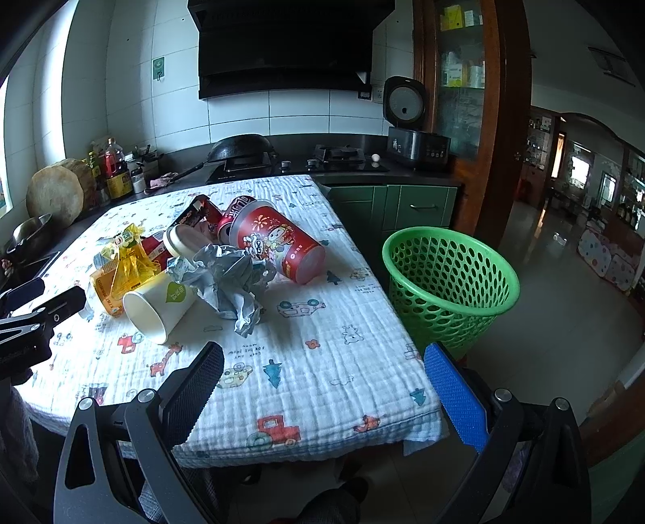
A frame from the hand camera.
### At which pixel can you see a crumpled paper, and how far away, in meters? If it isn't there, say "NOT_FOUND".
<229, 282>, 0.247 m

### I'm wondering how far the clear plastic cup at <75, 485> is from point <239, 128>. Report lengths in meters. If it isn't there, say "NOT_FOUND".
NOT_FOUND

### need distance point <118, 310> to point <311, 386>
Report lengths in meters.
0.280

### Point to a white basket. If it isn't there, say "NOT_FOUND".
NOT_FOUND

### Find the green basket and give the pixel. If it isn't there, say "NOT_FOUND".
<448, 282>

